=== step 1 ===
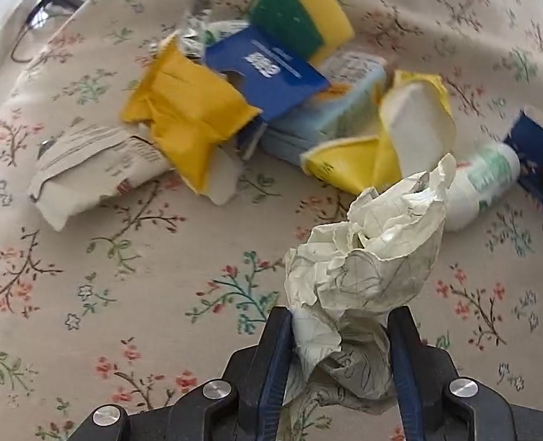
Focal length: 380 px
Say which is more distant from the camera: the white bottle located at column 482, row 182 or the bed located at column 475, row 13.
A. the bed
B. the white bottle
A

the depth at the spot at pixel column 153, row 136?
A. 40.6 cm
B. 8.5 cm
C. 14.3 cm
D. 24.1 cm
D

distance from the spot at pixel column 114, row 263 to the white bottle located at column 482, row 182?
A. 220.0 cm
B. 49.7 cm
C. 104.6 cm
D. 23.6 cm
D

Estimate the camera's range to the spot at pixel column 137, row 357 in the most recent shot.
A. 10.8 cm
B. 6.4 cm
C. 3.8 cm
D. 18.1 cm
D

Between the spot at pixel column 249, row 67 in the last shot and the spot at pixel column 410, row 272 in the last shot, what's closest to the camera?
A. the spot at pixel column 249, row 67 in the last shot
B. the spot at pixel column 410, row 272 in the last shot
B

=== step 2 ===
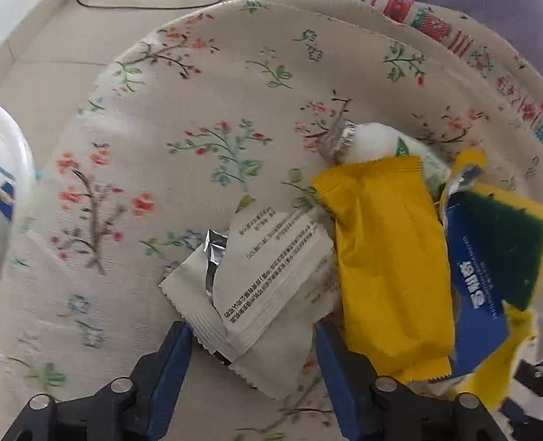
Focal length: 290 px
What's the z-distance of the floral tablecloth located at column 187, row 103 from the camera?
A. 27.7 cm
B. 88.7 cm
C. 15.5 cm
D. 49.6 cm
C

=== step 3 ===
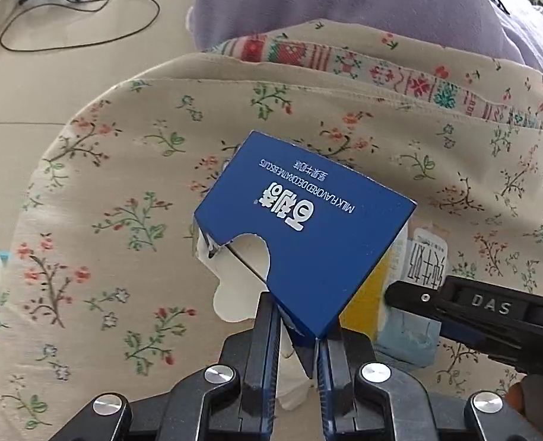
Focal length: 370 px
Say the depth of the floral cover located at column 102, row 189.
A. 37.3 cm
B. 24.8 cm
B

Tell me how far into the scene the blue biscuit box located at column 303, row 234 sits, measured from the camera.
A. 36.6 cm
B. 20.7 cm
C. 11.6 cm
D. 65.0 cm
C

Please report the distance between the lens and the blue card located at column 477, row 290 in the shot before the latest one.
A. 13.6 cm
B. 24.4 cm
A

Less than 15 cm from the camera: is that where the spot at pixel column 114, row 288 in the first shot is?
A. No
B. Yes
A

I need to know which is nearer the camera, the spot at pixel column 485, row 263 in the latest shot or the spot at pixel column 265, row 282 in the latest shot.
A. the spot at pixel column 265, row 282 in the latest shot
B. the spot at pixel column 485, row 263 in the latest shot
A

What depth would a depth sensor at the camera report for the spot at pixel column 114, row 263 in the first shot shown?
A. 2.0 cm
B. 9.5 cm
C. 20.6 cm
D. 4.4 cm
C

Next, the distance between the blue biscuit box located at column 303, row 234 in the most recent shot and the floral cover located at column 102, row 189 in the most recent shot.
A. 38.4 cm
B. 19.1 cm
B

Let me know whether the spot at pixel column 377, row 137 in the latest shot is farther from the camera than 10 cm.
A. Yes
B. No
A

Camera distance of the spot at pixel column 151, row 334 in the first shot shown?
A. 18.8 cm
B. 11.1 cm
A

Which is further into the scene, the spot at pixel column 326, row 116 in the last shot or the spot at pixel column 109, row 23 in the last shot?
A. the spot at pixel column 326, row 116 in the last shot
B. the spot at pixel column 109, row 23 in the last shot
B

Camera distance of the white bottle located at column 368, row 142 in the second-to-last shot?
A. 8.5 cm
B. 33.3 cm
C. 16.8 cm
C

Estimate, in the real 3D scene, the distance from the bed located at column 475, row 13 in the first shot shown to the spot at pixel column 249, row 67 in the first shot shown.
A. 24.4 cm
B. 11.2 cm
A

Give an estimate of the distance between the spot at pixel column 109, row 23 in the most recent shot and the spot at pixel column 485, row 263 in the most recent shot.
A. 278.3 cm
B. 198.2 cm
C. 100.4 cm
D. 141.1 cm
C

